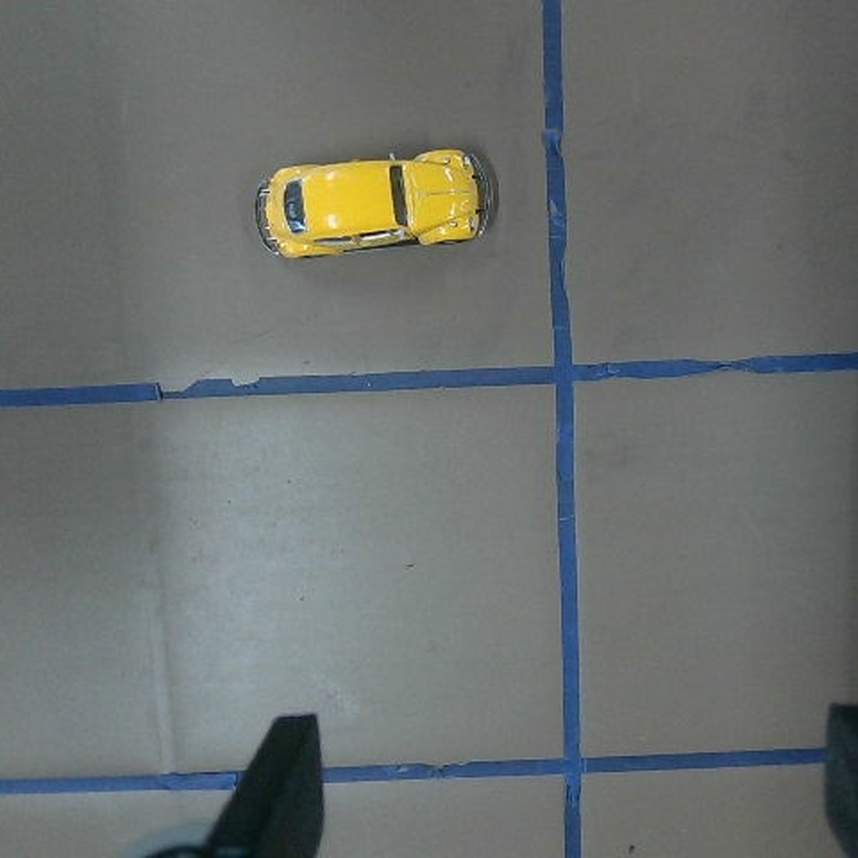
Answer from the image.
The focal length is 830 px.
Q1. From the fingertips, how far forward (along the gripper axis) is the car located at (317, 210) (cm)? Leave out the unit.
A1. 28.0

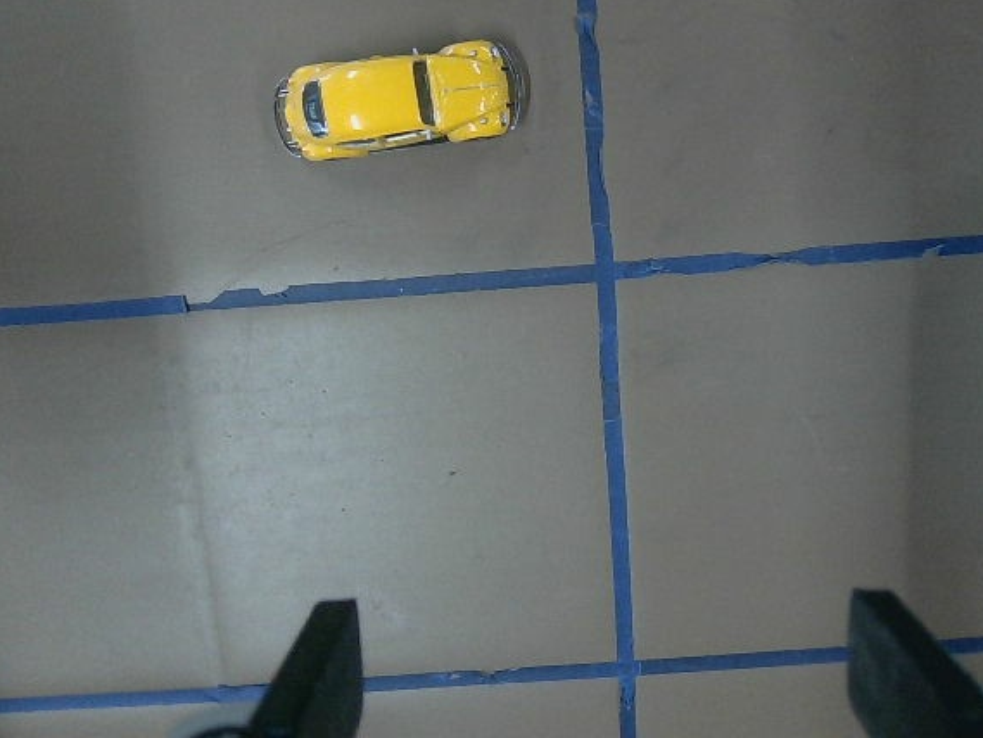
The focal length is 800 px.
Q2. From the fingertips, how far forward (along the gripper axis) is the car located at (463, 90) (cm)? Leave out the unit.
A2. 25.2

